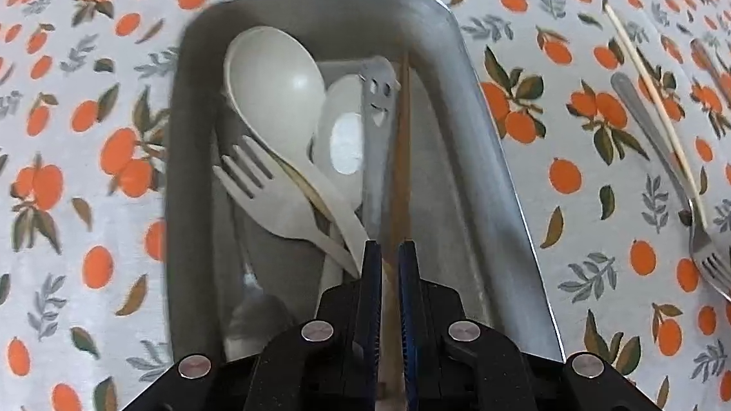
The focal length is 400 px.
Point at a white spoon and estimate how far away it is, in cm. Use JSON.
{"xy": [272, 84], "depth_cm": 17.6}
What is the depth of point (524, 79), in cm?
23.1
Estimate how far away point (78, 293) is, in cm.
14.1
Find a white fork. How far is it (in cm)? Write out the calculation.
Position in the image: (256, 181)
Edge pixels: (269, 231), (306, 197)
Apparent size = sqrt((306 - 269)**2 + (231 - 197)**2) = 50 px
Real size ~ 2.1 cm
Distance = focal length * real size / apparent size = 400 * 2.1 / 50 = 16.8 cm
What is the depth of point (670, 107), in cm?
24.3
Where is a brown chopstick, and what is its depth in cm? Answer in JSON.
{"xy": [399, 136], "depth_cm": 18.4}
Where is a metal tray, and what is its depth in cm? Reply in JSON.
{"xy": [482, 117], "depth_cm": 15.3}
